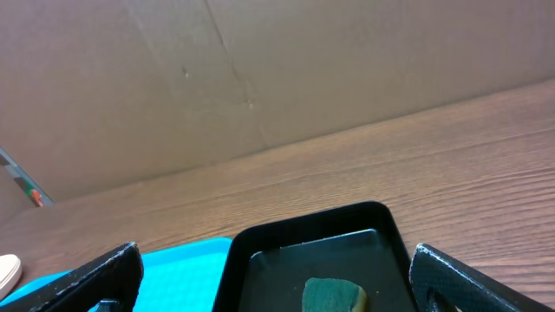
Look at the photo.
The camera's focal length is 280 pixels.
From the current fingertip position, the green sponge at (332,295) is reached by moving 5.0 cm to the right, 14.2 cm down and 10.0 cm forward.
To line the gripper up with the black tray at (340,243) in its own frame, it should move 7.6 cm to the right and 16.2 cm down.
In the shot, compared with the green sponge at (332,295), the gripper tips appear higher.
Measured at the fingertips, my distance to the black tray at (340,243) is 26.0 cm.
